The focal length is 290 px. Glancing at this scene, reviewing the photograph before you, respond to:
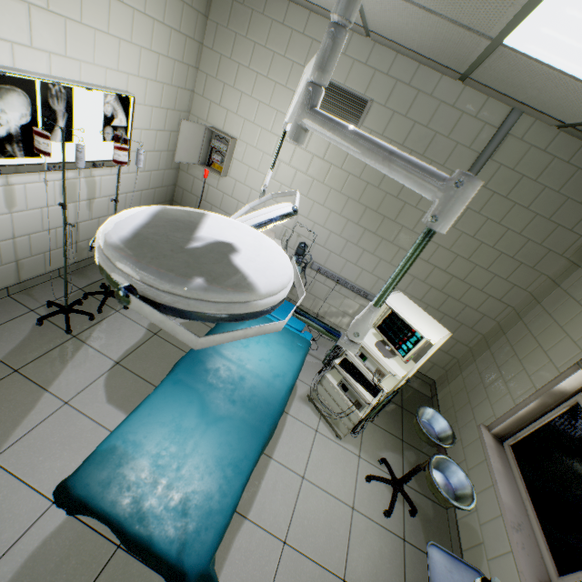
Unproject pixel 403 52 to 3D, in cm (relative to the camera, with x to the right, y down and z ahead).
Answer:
(109, -231, 282)

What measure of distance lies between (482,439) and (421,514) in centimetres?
92

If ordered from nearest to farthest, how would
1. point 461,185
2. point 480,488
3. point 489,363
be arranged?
point 461,185 → point 480,488 → point 489,363

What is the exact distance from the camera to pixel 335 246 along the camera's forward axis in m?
3.99

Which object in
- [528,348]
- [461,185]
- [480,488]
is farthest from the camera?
[528,348]

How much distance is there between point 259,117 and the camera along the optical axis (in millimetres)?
3596

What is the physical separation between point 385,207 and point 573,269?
2029 mm

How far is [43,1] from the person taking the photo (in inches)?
78.5

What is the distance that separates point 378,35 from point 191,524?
392 centimetres

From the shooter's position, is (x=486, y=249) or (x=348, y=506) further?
(x=486, y=249)

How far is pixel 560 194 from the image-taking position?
300cm

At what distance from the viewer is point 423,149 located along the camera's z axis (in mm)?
3207

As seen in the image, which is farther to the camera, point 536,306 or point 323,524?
point 536,306

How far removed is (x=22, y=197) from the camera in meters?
2.51

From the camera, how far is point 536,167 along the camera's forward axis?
2975mm

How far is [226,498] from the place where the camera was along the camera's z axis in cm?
146

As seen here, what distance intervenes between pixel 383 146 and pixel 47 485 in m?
2.72

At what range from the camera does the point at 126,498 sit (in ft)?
4.29

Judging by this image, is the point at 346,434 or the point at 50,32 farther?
the point at 346,434

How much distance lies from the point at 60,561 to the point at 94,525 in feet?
0.66

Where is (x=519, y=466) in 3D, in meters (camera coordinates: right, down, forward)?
(2.03, 1.56, 2.59)

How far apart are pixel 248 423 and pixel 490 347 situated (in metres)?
3.26

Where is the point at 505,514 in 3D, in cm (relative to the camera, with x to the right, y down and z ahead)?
(165, 172, 225)
